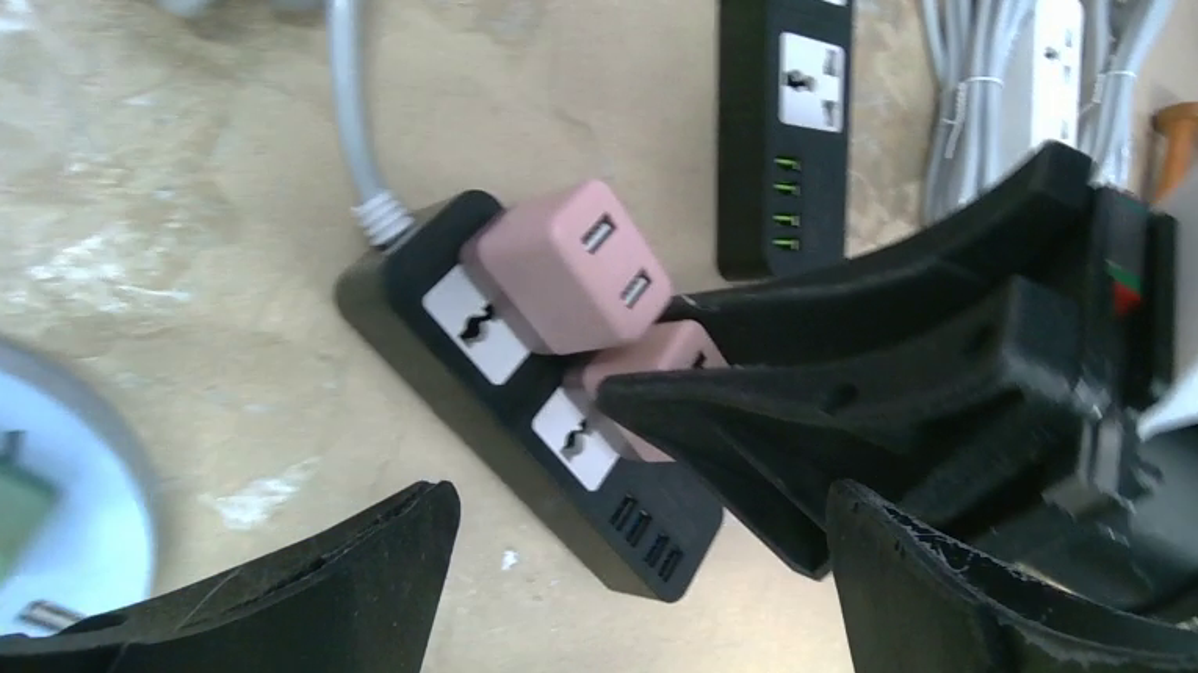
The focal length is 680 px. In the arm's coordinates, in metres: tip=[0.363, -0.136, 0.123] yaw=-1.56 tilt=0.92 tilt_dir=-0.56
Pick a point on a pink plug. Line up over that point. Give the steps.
Pink plug: pixel (559, 262)
Where the gripper would land: (513, 445)
Offset right in the picture ~ -0.003 m
Offset up in the picture ~ 0.052 m
Picture right, in the arm's axes = (cos(yaw), sin(yaw)) = (cos(-1.56), sin(-1.56)) = (0.011, -1.000)
Picture up, in the arm's axes = (-sin(yaw), cos(yaw)) = (1.000, 0.011)
Move = offset right * picture right + offset up * picture up = -0.003 * (0.011, -1.000) + 0.052 * (1.000, 0.011) = (0.052, 0.004) m
New position = tip + move = (0.363, -0.136) + (0.052, 0.004) = (0.415, -0.132) m
Length of the move = sqrt(0.052**2 + 0.004**2) = 0.052 m
Lined up before moving (within 0.02 m)? 0.052 >= 0.02, so no
